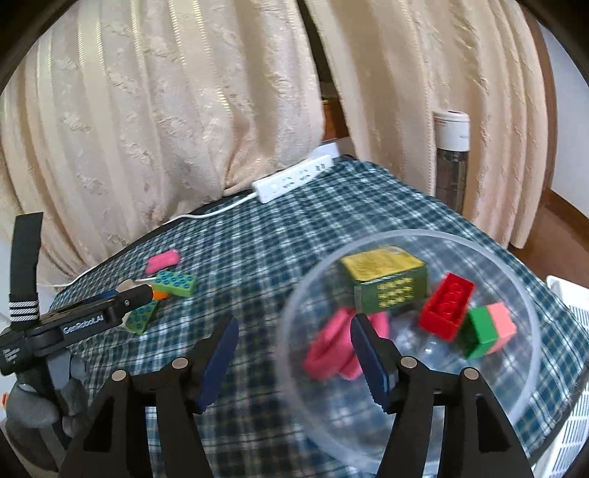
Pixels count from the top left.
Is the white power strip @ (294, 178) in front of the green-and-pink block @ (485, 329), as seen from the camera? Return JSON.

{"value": false}

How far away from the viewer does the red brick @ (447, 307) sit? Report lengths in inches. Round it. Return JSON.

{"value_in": 6}

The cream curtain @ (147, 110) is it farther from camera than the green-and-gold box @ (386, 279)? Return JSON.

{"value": true}

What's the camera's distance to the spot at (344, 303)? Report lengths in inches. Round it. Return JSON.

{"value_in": 9}

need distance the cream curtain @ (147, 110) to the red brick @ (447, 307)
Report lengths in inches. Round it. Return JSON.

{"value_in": 24}

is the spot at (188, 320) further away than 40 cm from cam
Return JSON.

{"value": false}

